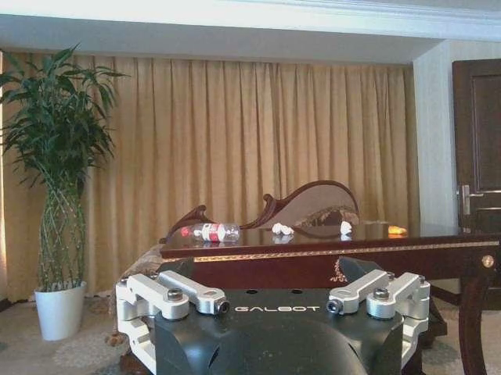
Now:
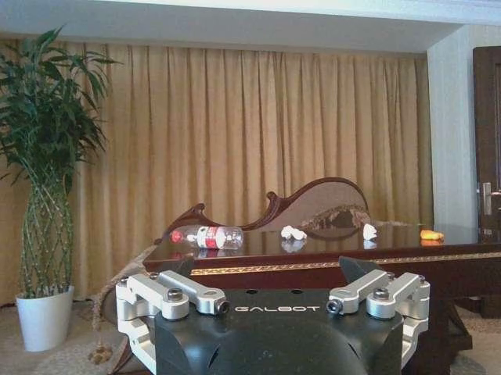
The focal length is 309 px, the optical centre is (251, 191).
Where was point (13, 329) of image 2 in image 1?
[30, 321]
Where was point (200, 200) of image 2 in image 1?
[202, 202]
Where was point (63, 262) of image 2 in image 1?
[77, 259]
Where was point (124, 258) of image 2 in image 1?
[130, 257]
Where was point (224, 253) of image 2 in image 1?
[224, 244]
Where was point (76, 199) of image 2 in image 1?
[85, 202]
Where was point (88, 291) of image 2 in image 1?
[96, 288]
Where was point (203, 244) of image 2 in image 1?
[207, 238]
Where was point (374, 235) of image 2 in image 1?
[349, 230]
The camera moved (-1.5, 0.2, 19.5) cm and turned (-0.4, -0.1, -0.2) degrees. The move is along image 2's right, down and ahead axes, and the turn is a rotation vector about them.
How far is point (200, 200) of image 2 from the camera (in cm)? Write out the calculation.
Same point in image 1: (202, 202)
Lens distortion: small
Without the rotation = (202, 202) rotated by (0.4, 0.1, 0.2) degrees = (203, 200)
Shift in x = 203 - 200 = 3 px, too small to triangulate
Depth by eye ≈ 285.4 cm
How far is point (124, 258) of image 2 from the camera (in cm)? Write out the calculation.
Same point in image 1: (130, 257)
Lens distortion: small
Without the rotation = (130, 257) rotated by (0.4, 0.1, 0.2) degrees = (131, 254)
Shift in x = 131 - 124 = 7 px, too small to triangulate
Depth by eye ≈ 276.3 cm
